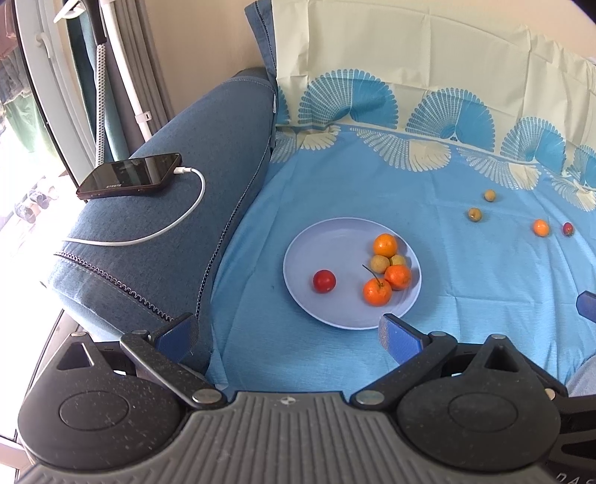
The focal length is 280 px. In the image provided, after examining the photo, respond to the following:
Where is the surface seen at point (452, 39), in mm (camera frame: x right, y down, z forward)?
(403, -523, 451)

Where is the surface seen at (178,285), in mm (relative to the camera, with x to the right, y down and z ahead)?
(-128, 41, 299)

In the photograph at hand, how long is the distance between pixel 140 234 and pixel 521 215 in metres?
0.696

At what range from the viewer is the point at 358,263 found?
0.403m

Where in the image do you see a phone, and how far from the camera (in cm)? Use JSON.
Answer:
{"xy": [130, 175], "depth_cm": 31.4}

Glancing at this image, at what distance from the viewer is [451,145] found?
616mm

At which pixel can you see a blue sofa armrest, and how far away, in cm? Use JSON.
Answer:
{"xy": [179, 209], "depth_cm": 31.1}

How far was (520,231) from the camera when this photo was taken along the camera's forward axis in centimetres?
42.2

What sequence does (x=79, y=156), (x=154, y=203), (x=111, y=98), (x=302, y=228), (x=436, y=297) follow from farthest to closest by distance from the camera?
(x=79, y=156) > (x=111, y=98) > (x=302, y=228) > (x=436, y=297) > (x=154, y=203)

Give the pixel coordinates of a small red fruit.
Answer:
(567, 229)

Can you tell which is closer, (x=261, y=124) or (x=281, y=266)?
(x=281, y=266)

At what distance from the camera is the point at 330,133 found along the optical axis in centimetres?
63.8

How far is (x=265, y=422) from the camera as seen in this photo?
0.049m

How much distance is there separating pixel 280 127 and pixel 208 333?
0.543 m

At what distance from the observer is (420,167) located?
1.844 feet

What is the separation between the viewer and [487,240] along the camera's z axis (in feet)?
1.371

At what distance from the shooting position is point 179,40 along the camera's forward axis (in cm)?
70.6

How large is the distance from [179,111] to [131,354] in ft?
3.624

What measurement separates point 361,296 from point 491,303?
0.696 feet

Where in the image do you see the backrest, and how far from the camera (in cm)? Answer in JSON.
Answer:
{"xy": [410, 56], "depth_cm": 51.2}

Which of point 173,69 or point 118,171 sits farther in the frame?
point 173,69

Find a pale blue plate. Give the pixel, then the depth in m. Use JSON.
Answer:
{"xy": [335, 238], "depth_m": 0.432}
